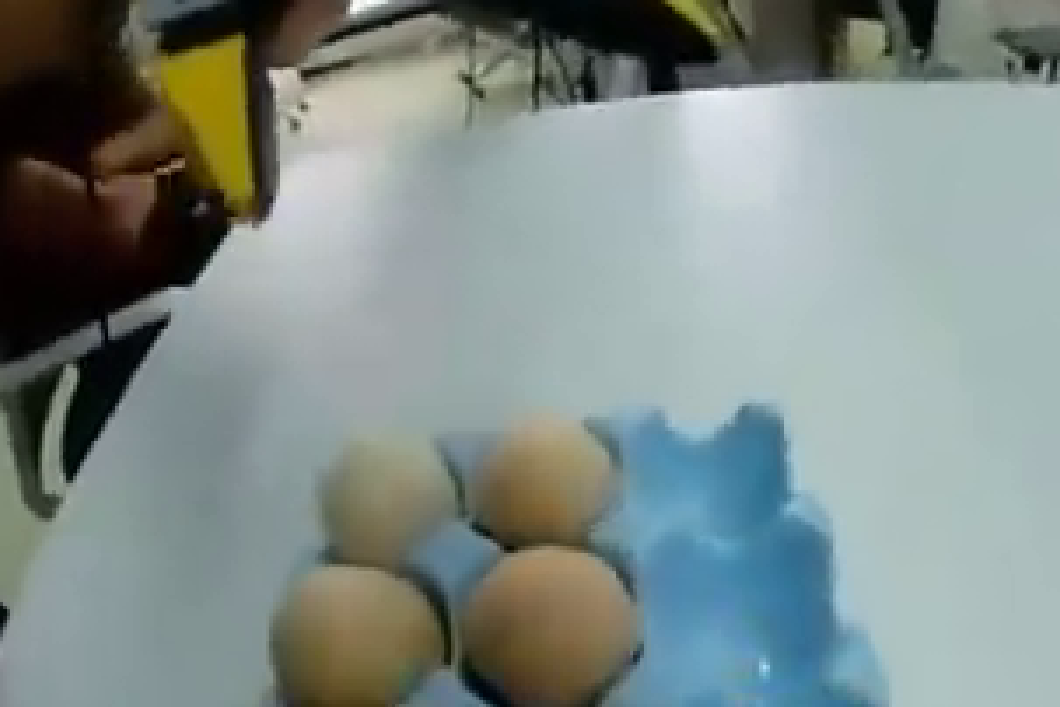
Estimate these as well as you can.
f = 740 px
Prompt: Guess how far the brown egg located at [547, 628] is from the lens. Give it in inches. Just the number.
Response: 5.9

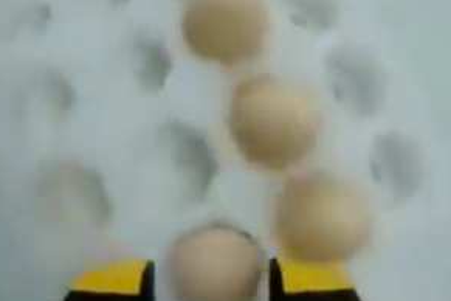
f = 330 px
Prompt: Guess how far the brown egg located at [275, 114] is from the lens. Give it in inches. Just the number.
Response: 5.4

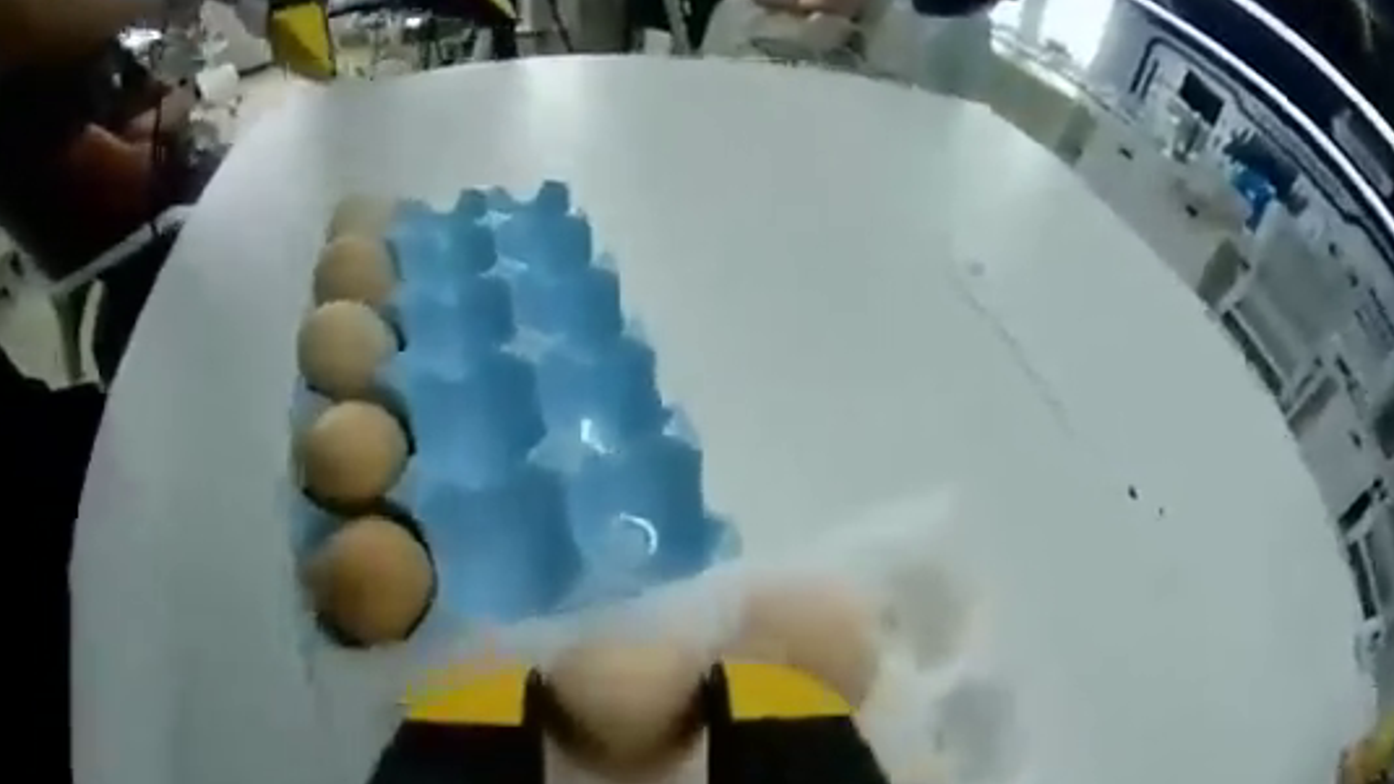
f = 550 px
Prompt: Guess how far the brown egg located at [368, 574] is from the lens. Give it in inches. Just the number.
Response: 5.4

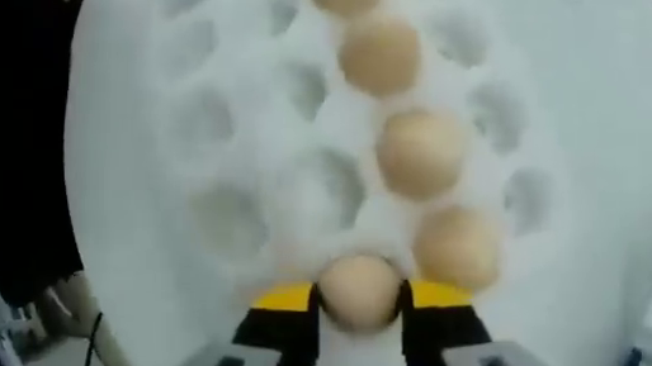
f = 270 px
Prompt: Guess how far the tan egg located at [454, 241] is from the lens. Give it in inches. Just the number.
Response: 4.5

